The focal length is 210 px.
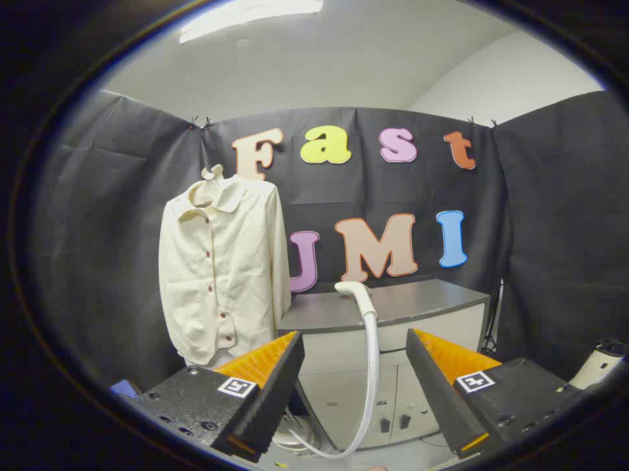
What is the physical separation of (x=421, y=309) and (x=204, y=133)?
1407 mm

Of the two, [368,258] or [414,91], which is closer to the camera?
[368,258]

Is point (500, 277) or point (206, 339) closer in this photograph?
point (206, 339)

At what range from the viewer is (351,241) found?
85.0 centimetres

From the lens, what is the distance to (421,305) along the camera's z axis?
1.407 feet

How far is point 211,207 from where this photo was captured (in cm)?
52.8

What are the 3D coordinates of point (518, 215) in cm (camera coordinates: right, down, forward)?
(96.2, -12.5, 65.2)

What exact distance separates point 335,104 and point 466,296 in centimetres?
214.1

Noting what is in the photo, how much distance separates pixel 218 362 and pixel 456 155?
138.0 cm

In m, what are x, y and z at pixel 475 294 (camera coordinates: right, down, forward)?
(0.402, 0.175, 0.405)

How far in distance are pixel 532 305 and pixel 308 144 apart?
1.374 metres

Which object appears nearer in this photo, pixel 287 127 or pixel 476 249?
pixel 476 249

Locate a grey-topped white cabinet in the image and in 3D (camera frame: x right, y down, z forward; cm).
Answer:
(392, 314), at (16.4, 19.9, 40.8)

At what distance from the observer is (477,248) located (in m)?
0.762

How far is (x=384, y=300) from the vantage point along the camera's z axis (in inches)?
20.55

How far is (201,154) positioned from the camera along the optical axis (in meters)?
0.961

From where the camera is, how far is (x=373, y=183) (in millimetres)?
857

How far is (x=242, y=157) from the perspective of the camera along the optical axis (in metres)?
0.941
